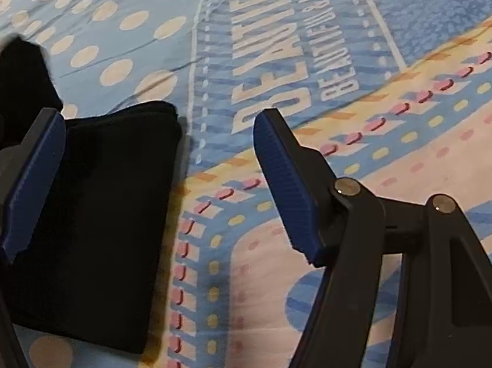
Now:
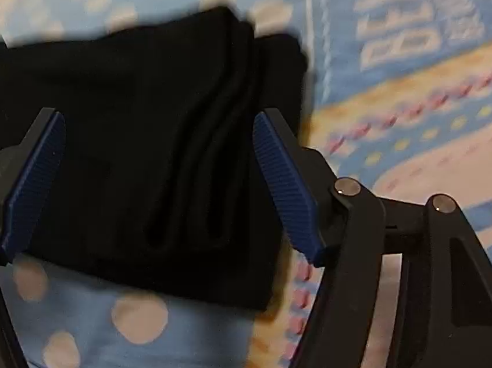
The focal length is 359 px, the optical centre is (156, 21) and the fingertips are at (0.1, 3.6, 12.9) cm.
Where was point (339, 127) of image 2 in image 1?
[207, 191]
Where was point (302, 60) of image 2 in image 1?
[178, 130]
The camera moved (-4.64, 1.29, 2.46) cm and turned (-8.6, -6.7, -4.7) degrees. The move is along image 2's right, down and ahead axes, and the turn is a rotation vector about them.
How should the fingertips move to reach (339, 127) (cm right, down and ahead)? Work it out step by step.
Match in image 1: (207, 191)
Lens distortion: too large to triangulate
Depth by eye: about 14.8 cm
Right of the camera: about 8.6 cm
Down from the camera: about 5.0 cm
Offset = (right, down, depth) - fingertips = (8.6, 5.0, 14.8) - (0.1, 3.6, 12.9) = (8.5, 1.4, 1.9) cm
Between the fingers? no
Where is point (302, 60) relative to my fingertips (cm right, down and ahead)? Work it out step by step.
Match in image 1: (178, 130)
Lens distortion: too large to triangulate
Depth by eye: about 17.6 cm
Right of the camera: about 7.7 cm
Down from the camera: about 2.1 cm
Offset = (right, down, depth) - fingertips = (7.7, 2.1, 17.6) - (0.1, 3.6, 12.9) = (7.6, -1.5, 4.7) cm
Between the fingers? no
